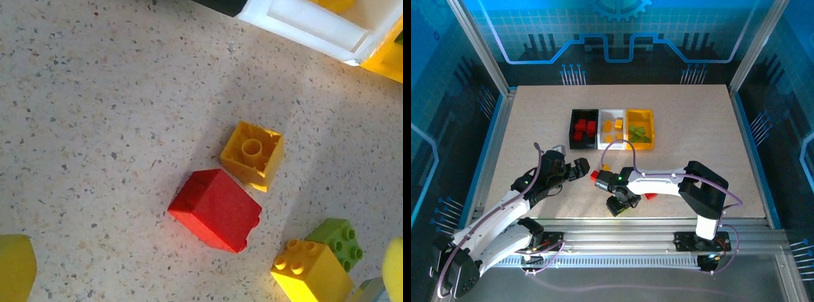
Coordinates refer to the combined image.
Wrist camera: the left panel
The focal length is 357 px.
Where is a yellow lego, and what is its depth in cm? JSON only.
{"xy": [252, 153], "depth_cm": 24.0}
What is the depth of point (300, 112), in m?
0.287
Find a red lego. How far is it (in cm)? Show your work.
Location: (215, 209)
Opposite edges: (185, 184), (248, 236)
Size in the image = √((248 - 185)² + (236 - 184)²) = 82 px
Real size ≈ 4.8 cm
Distance from the camera = focal length · real size / size in the image = 357 · 4.8 / 82 = 20.9 cm
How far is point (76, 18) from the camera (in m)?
0.207
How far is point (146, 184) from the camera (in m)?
0.213
